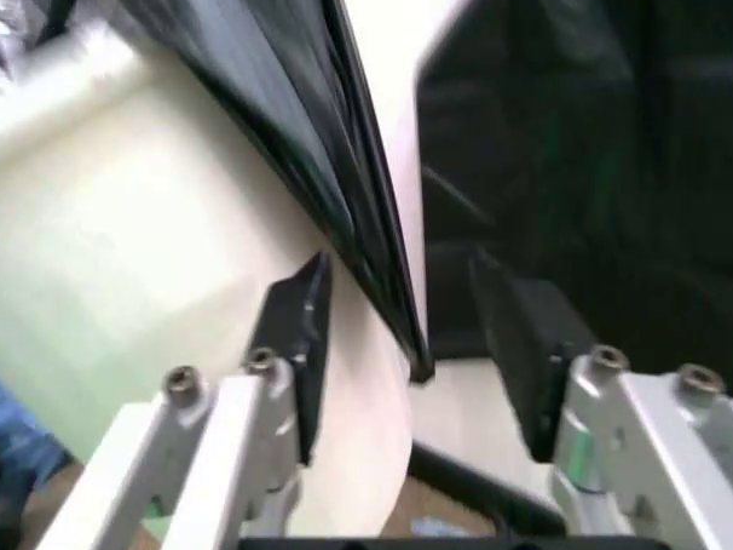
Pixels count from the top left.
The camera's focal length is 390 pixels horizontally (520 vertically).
> Pixel (705, 246) is how far from the camera?
approximately 30.5 centimetres
> Work out how far pixel (638, 168) is from the camera's viewpoint.
approximately 32.7 centimetres
> Along the viewing direction, how far away is pixel (713, 284)?
approximately 30.7 centimetres
> please estimate depth for pixel (463, 85)
approximately 38.5 centimetres
> quick q: pixel (714, 247) farther from cam than pixel (595, 239)? Yes or no?
no
> Based on this photo, what's the distance between pixel (713, 284) and pixel (595, 239)?
approximately 8.7 centimetres
> What depth would a depth sensor at the camera report for pixel (506, 106)?
approximately 37.3 centimetres
